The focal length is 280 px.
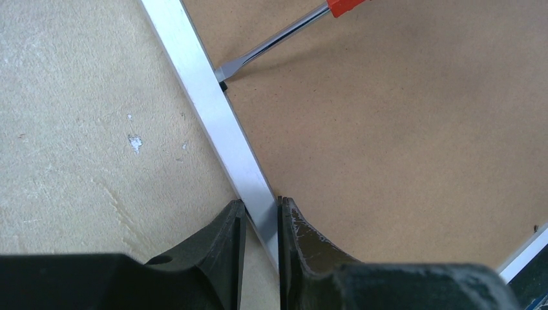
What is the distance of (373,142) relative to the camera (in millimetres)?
174

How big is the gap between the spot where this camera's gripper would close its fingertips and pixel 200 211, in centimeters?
3.4

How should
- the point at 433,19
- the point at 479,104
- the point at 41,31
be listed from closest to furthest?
the point at 41,31 → the point at 433,19 → the point at 479,104

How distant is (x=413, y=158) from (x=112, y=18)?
190 mm

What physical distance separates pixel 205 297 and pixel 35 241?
0.352ft

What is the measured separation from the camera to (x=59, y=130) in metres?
0.121

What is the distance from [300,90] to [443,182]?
0.131 meters

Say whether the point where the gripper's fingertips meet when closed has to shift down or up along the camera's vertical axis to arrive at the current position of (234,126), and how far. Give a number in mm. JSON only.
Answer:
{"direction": "up", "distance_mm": 41}

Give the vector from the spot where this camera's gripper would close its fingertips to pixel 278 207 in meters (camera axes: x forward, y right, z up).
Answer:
(0.003, 0.008, -0.002)

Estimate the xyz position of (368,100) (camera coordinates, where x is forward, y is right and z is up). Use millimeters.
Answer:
(170, 56, 35)

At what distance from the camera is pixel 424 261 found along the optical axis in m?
0.201

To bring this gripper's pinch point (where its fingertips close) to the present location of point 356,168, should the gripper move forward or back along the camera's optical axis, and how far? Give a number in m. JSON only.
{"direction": "forward", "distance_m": 0.023}

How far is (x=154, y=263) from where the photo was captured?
0.227 ft

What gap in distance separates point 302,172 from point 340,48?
0.075m

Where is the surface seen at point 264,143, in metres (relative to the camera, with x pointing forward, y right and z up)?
(0.148, -0.007, 0.008)

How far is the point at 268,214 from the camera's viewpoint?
15.1cm

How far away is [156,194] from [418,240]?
17.7 centimetres

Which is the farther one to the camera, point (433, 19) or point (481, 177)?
point (481, 177)

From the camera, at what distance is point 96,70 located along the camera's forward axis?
124 millimetres

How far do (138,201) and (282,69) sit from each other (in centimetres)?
9.9

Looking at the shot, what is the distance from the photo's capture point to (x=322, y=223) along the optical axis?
0.544 ft

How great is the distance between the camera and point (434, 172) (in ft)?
0.646

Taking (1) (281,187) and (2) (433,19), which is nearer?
(1) (281,187)

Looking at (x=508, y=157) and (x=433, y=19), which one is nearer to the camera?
(x=433, y=19)

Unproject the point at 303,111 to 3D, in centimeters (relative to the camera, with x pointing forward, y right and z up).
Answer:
(15.5, 1.4, 2.6)

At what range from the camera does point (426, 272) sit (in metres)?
0.032

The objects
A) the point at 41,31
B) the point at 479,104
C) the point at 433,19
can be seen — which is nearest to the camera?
the point at 41,31
